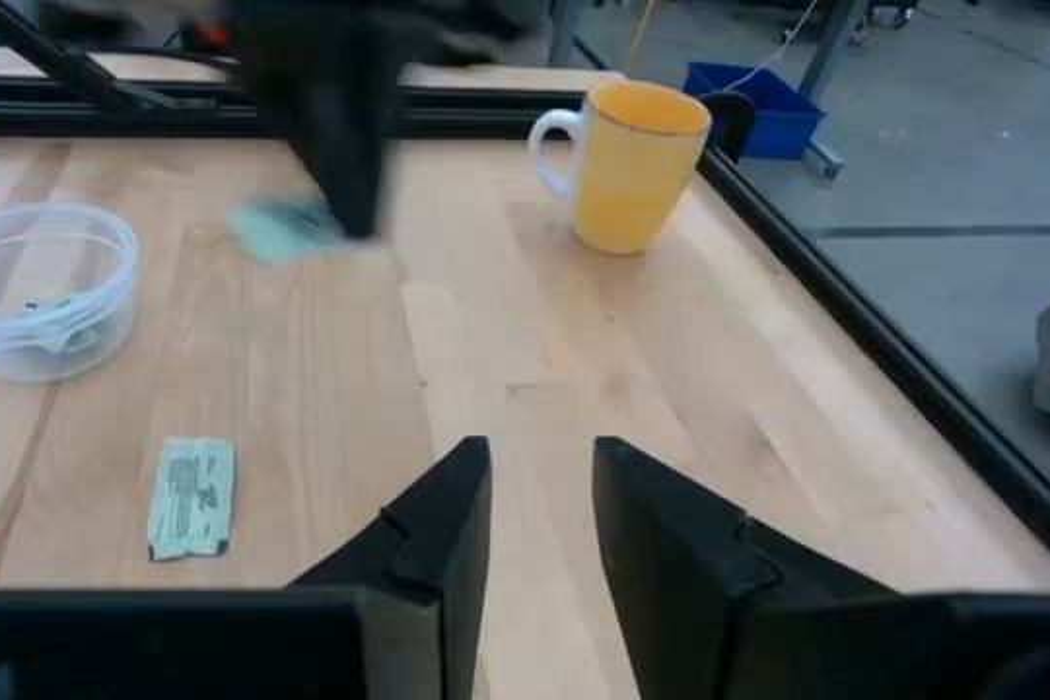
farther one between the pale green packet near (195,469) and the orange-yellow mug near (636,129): orange-yellow mug
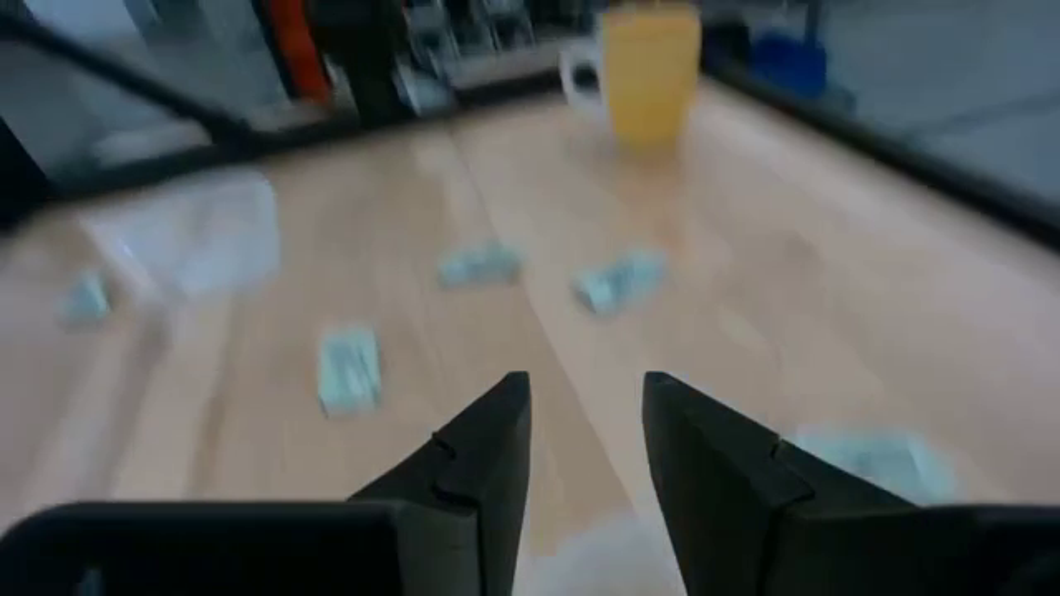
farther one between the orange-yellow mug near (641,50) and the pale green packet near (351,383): orange-yellow mug
